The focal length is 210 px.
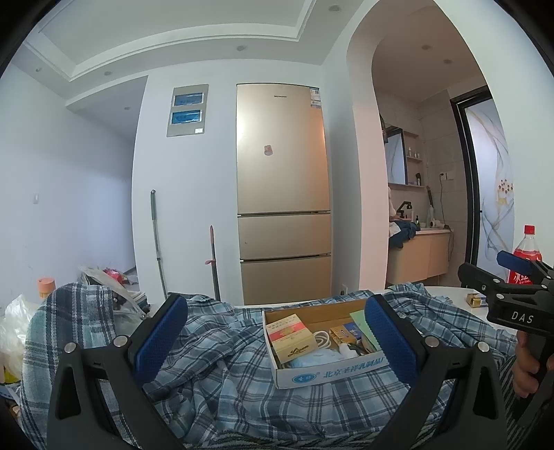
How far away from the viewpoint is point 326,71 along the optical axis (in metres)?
1.525

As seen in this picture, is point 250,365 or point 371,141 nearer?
point 250,365

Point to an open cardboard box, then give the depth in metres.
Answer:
(329, 376), 0.231 metres

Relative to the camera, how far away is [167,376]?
0.212 metres

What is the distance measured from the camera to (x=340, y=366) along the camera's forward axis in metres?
0.231

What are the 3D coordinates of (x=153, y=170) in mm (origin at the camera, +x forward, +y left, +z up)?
(1479, 1008, 514)

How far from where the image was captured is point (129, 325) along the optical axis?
305 mm

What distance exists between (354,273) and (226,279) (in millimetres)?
981

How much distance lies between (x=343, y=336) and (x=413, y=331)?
0.291 meters

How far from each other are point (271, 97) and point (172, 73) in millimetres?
1217

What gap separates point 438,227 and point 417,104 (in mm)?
1526

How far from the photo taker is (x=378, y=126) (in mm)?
1284

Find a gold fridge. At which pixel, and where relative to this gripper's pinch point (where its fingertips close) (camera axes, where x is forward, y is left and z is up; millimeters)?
(282, 194), offset (1017, -33, 248)

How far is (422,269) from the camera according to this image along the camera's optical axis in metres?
1.443

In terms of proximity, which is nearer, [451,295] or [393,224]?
[451,295]

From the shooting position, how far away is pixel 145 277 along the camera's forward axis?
1.532 meters

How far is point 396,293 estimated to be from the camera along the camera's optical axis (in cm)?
44.3

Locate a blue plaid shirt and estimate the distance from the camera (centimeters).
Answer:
(225, 374), 23.3 centimeters

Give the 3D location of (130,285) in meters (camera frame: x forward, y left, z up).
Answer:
(2.470, 2.106, -0.750)

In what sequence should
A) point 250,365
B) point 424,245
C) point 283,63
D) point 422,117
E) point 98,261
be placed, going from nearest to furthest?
point 250,365
point 424,245
point 283,63
point 422,117
point 98,261
